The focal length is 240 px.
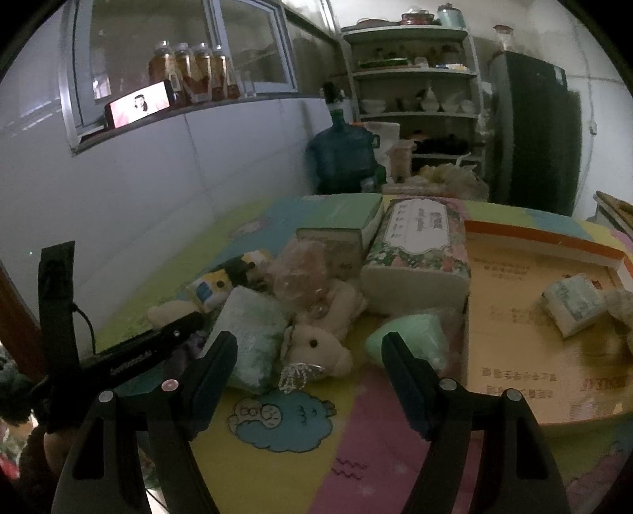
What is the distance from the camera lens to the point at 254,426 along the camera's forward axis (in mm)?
142

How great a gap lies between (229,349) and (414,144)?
4.685 feet

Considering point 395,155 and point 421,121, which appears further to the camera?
point 421,121

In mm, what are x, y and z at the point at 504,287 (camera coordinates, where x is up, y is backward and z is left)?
(-17, -181, -186)

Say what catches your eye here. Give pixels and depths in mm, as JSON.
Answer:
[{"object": "colourful mat", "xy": [356, 455], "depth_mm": 114}]

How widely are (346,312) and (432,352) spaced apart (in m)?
0.067

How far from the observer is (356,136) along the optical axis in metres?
0.830

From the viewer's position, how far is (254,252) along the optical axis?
282 millimetres

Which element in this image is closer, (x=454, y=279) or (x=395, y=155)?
(x=454, y=279)

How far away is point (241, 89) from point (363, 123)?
0.771m

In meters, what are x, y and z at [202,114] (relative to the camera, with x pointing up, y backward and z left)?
(0.348, -0.427, 0.245)

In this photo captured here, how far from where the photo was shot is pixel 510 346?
13.5cm

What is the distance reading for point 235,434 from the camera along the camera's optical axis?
0.138m

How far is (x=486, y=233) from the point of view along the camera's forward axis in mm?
227

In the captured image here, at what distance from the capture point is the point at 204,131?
0.442m

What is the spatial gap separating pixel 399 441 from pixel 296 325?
0.349 ft

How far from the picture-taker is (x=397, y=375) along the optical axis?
8.7 centimetres

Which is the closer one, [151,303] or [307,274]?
[307,274]
